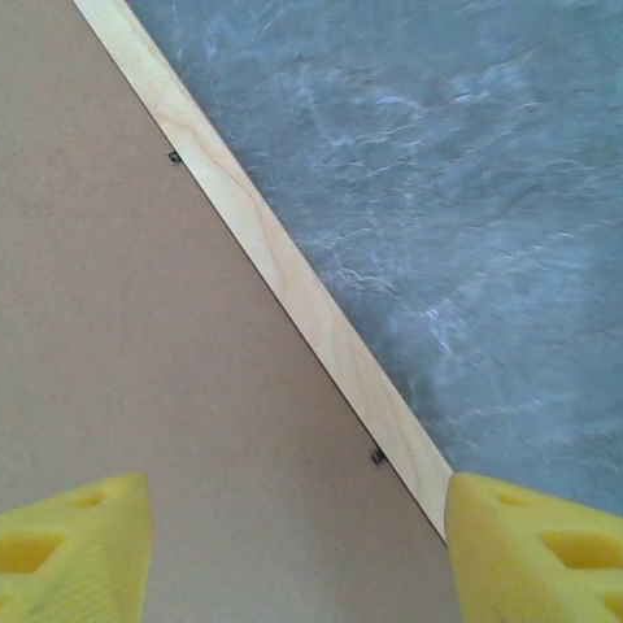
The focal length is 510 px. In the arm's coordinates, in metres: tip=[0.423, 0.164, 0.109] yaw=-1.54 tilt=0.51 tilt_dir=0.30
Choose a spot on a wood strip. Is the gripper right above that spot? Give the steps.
Wood strip: pixel (268, 247)
Spot straight below the gripper: (336, 415)
Error right in the picture ≈ -0.024 m
Error up in the picture ≈ 0.059 m
Picture right, in the arm's axes = (cos(yaw), sin(yaw)) = (cos(-1.54), sin(-1.54)) = (0.031, -1.000)
Picture up, in the arm's axes = (-sin(yaw), cos(yaw)) = (1.000, 0.031)
Move = error right * picture right + error up * picture up = -0.024 * (0.031, -1.000) + 0.059 * (1.000, 0.031) = (0.058, 0.026) m
Target = tip + move = (0.423, 0.164) + (0.058, 0.026) = (0.481, 0.190) m
Distance to move = sqrt(0.058^2 + 0.026^2) = 0.064 m
Lined up (within 0.02 m)? 0.064 >= 0.02, so no
